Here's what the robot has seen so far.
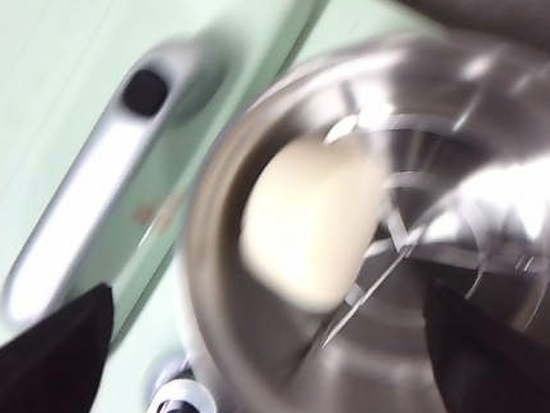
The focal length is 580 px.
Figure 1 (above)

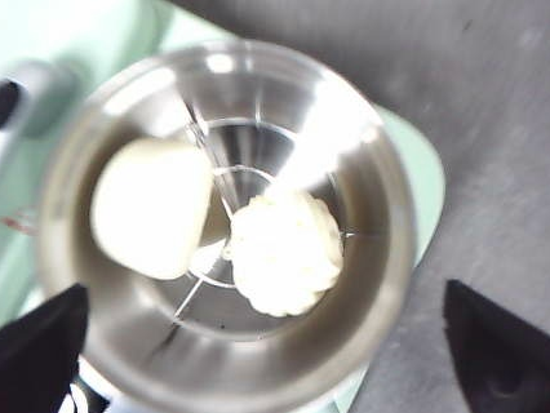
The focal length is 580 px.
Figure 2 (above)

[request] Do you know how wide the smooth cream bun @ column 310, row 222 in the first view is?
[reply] The smooth cream bun @ column 310, row 222 in the first view has a width of 1.8 inches.
